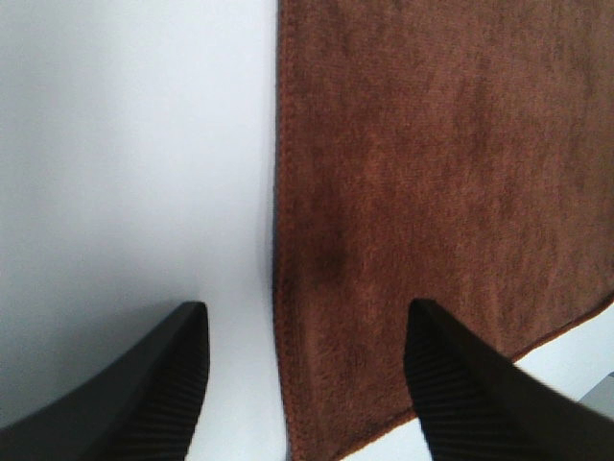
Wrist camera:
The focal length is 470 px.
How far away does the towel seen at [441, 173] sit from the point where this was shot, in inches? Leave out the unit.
7.3
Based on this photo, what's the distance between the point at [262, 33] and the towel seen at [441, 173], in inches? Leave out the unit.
3.7
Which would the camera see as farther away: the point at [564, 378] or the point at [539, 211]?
point at [564, 378]
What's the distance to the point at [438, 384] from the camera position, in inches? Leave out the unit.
3.9
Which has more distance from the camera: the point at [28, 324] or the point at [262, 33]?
point at [262, 33]
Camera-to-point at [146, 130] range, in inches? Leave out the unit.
4.3
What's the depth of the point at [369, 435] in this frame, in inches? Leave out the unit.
6.7
